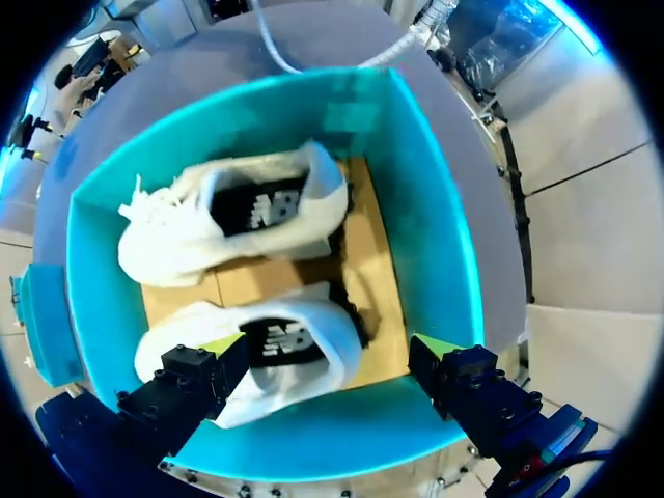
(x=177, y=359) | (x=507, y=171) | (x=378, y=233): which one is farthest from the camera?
(x=507, y=171)

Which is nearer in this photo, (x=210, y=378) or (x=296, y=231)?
(x=210, y=378)

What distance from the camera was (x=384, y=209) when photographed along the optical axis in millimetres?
241

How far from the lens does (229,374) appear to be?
0.258 feet

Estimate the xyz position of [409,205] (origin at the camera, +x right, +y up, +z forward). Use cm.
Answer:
(6.7, 4.1, 17.5)

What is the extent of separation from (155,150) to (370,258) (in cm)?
25.7

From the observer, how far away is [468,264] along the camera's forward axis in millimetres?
114

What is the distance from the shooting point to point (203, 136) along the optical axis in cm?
15.2

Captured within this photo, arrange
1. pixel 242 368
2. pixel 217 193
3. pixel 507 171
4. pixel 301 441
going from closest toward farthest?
pixel 242 368 < pixel 301 441 < pixel 217 193 < pixel 507 171

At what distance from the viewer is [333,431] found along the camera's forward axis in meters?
0.15

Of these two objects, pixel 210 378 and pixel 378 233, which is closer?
pixel 210 378

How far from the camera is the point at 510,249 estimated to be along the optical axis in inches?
10.33

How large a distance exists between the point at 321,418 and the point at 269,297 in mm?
147

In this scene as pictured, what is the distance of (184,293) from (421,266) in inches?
10.95

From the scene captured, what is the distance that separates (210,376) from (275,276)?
0.18m

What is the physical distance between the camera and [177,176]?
194 mm

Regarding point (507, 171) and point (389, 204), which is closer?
point (389, 204)

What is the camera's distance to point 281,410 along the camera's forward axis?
0.20 meters

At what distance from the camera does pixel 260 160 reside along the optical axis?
162 millimetres

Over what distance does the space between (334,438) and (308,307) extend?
124 mm

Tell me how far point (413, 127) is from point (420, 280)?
128 millimetres

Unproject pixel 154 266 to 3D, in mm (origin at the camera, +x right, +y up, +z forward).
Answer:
(-187, -12, 178)

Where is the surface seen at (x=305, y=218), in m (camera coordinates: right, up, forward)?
(-0.017, 0.025, 0.149)
